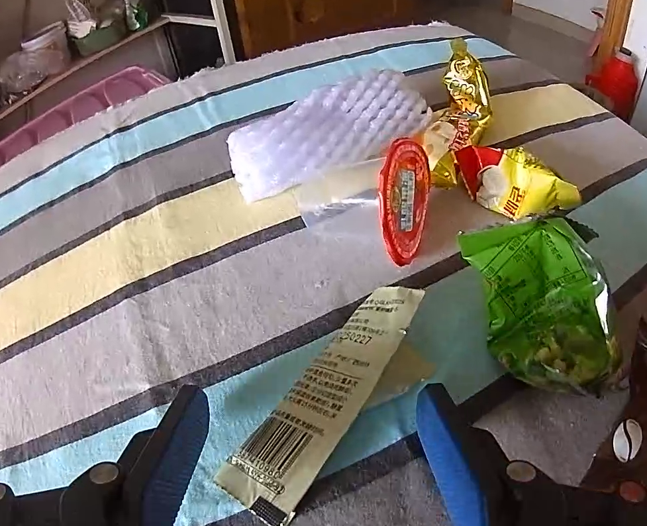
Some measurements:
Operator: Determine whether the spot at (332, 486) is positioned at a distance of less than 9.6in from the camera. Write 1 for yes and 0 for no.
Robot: 1
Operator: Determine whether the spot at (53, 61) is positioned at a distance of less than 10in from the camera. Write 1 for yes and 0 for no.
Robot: 0
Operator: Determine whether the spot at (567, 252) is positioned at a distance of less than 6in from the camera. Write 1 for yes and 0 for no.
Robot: 1
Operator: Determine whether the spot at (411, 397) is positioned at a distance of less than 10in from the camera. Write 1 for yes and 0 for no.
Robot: 1
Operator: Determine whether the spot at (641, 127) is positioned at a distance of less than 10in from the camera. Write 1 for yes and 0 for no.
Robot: 0
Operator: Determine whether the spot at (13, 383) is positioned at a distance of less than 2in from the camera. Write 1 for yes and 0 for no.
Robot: 0
